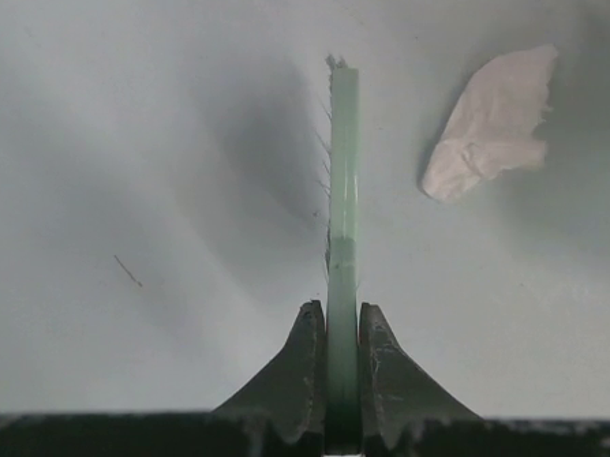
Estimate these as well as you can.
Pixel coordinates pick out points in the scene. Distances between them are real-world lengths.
Let me check the distance from the spot at (238, 96) to the spot at (22, 300).
=> About 18.7 centimetres.
I'm checking: the spot at (22, 300) further than 79 centimetres from the camera?
=> No.
So how far away from us is the spot at (238, 96) in this picture?
=> About 31.8 centimetres.
Guess how far the spot at (168, 220) is from the lens.
=> About 33.2 centimetres.
In this picture, how far from the camera is the spot at (157, 394)?
=> About 34.9 centimetres.
